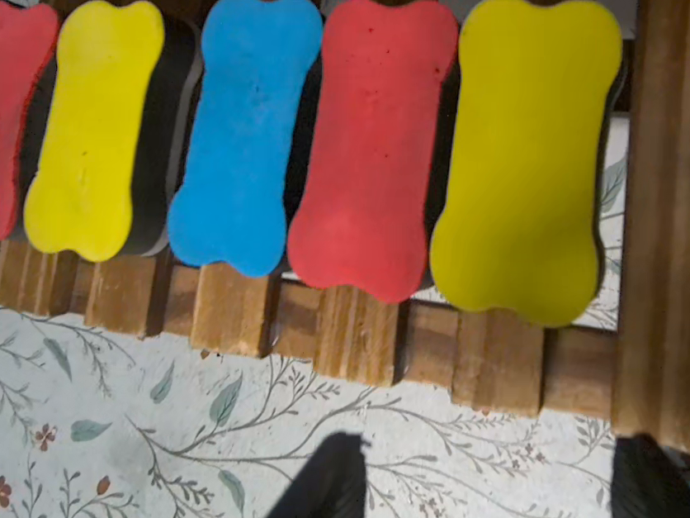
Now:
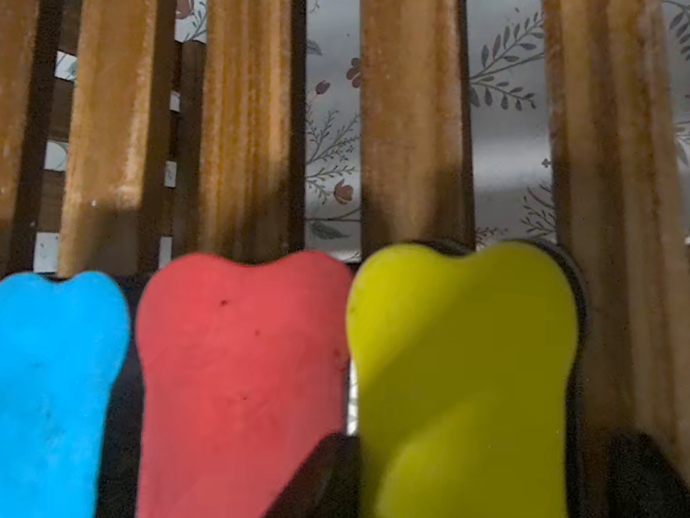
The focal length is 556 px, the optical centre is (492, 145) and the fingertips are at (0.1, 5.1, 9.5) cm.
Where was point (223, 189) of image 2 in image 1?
out of view
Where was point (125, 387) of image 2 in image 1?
[315, 73]
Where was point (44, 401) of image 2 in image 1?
[255, 79]
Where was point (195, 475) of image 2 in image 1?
[340, 137]
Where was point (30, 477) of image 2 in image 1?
[242, 128]
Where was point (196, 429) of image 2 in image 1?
[343, 108]
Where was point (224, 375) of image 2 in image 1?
[365, 76]
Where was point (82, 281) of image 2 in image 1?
[286, 1]
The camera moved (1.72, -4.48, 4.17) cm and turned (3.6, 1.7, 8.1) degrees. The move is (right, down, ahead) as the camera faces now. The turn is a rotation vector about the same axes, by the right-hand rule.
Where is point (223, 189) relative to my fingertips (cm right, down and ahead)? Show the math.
In image 1: out of view, so can't triangulate
Estimated depth: about 12.8 cm
Right of the camera = (x - centre x) * depth / focal length = (223 - 492) * 12.8 / 556 = -6.2 cm
Down from the camera = (y - centre y) * depth / focal length = (189 - 145) * 12.8 / 556 = 1.0 cm
Offset = (right, down, depth) - fingertips = (-6.2, 1.0, 12.8) - (0.1, 5.1, 9.5) = (-6.3, -4.1, 3.3) cm
Between the fingers? no
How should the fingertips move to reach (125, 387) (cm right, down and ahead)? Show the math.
In image 1: (315, 73)
Lens distortion: small, but non-square pixels can throw off triangulation
Estimated depth: about 10.8 cm
Right of the camera: about -7.1 cm
Down from the camera: about 4.4 cm
Offset = (right, down, depth) - fingertips = (-7.1, 4.4, 10.8) - (0.1, 5.1, 9.5) = (-7.2, -0.7, 1.3) cm
Between the fingers? no
